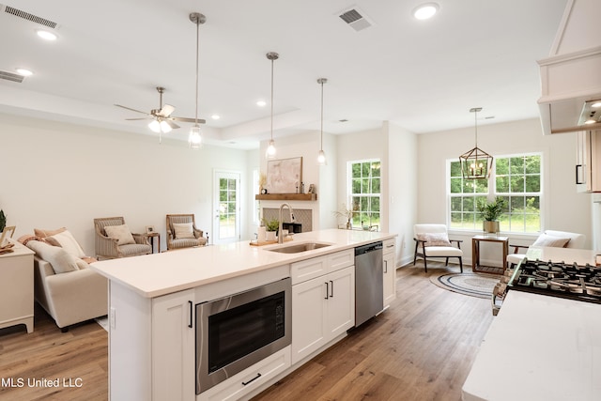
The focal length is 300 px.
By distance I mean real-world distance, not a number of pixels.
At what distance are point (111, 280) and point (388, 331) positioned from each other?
259 cm

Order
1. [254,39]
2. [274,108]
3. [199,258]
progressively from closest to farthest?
[199,258]
[254,39]
[274,108]

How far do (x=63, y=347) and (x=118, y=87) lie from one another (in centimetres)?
335

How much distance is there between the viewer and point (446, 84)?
12.4ft

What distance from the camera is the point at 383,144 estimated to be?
220 inches

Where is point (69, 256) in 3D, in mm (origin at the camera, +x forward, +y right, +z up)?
(3125, -2374, -580)

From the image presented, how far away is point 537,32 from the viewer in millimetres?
2600

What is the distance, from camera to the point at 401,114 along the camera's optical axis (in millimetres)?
5105

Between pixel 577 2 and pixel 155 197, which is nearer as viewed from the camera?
pixel 577 2

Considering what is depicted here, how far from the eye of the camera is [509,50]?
9.57 ft

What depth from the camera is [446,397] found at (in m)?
2.12

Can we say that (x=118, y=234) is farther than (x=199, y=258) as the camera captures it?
Yes

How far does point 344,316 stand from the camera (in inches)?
113

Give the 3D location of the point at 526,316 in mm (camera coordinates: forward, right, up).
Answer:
(1265, 941, -481)

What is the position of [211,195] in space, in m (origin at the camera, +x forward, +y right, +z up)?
(7.72, -2.26, 0.12)

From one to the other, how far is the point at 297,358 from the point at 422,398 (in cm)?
92

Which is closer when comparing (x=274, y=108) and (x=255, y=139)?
(x=274, y=108)

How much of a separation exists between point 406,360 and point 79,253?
4.36 meters

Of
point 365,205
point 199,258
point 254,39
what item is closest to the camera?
point 199,258

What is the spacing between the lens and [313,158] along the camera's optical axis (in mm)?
6375

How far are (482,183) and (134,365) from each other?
6.38 m

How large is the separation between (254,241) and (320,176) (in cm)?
355

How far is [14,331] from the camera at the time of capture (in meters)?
3.08
